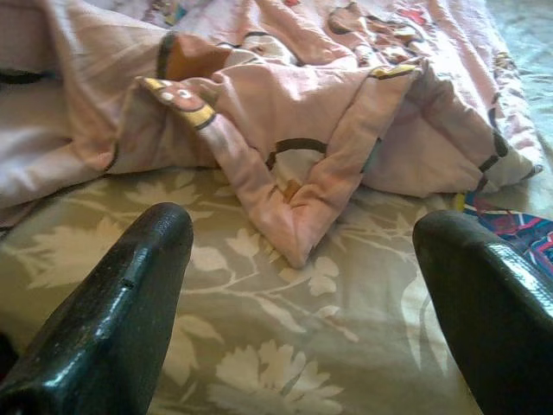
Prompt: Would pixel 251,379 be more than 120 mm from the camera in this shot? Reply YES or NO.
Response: YES.

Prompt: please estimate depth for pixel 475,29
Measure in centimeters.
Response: 71.3 cm.

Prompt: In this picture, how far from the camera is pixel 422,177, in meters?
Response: 0.371 m.

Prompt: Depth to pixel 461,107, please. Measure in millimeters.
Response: 350 mm.

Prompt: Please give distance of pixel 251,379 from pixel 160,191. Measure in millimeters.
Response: 191 mm.

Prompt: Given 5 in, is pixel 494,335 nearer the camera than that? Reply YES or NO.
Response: YES.

